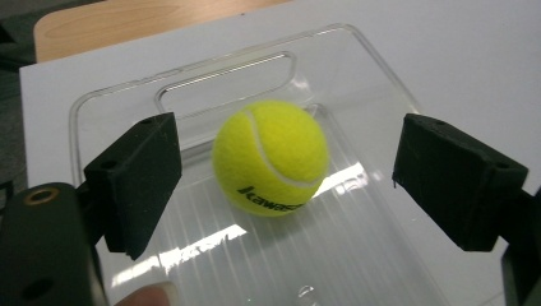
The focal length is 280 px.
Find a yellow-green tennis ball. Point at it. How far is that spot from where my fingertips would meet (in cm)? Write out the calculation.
Where the fingertips would meet: at (282, 141), depth ≈ 10.8 cm
Yellow-green tennis ball: at (269, 149), depth ≈ 14.2 cm
Forward = object depth - fingertip depth = 14.2 - 10.8 = 3.4 cm
Right of the fingertips ≈ -0.5 cm
Down from the fingertips ≈ 0.3 cm
Distance = √(forward² + right² + down²) = √(3.4² + (-0.5)² + 0.3²) = 3.4 cm
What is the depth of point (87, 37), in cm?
28.9
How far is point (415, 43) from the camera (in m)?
0.26
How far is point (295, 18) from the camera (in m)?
0.27
